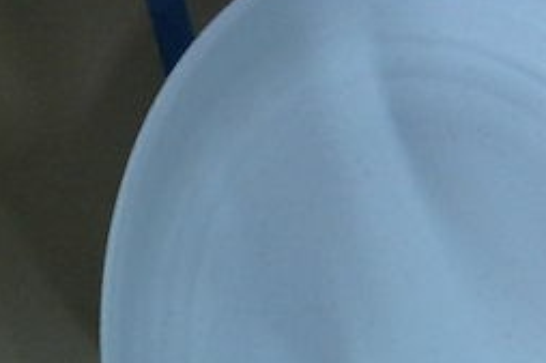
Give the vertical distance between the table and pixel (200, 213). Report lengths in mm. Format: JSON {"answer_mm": 35}
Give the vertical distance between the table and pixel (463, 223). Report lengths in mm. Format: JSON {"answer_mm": 27}
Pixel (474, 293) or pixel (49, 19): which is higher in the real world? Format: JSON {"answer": "pixel (474, 293)"}
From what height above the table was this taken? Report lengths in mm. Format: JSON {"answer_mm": 251}
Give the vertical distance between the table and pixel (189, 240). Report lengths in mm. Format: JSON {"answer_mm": 37}
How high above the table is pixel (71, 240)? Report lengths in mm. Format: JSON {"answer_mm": 0}
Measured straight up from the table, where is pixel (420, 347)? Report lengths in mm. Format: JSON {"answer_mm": 29}
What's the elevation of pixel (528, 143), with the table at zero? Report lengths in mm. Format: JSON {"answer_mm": 28}
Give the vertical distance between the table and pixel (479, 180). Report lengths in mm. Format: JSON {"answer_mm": 26}
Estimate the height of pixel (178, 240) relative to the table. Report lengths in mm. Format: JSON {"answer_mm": 39}
